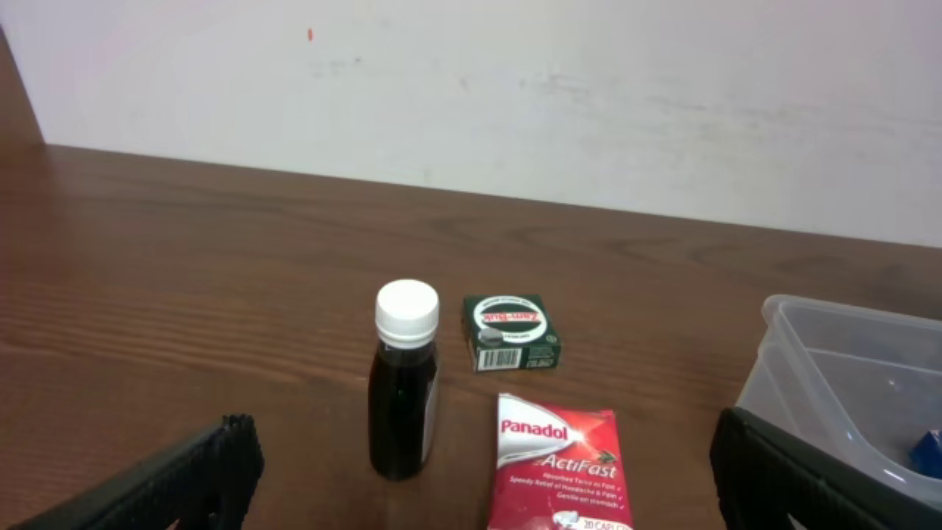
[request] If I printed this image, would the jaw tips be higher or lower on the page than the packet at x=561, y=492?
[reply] In the image, the jaw tips appear higher than the packet at x=561, y=492.
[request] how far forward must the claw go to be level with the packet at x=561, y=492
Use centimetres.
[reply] The packet at x=561, y=492 is 9 cm ahead.
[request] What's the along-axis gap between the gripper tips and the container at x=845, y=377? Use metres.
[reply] Roughly 0.18 m ahead of the tips.
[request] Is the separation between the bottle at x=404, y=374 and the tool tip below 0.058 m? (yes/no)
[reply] No
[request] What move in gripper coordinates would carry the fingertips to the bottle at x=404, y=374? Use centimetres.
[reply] Move 3 cm left, 8 cm down and 11 cm forward.
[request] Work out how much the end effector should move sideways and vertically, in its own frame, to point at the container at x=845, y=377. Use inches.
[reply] It's 10 in right and 5 in down.
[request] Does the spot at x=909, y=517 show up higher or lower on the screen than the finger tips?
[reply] The spot at x=909, y=517 is lower in the image.
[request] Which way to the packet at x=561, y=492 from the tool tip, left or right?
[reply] Right, I think.
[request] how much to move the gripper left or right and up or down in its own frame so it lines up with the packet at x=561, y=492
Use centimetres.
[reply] The alignment correction needed for the packet at x=561, y=492 in the end effector's frame is 4 cm right and 13 cm down.
